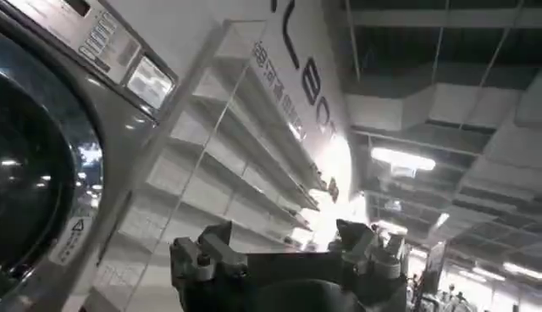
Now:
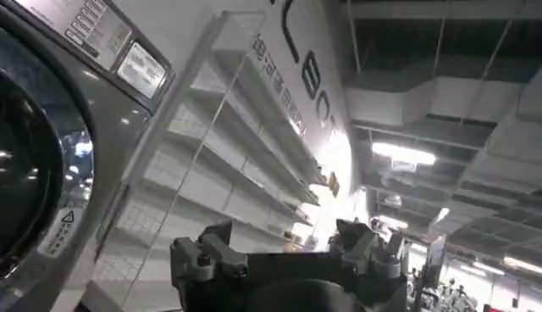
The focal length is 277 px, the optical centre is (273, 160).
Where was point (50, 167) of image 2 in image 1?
[61, 177]
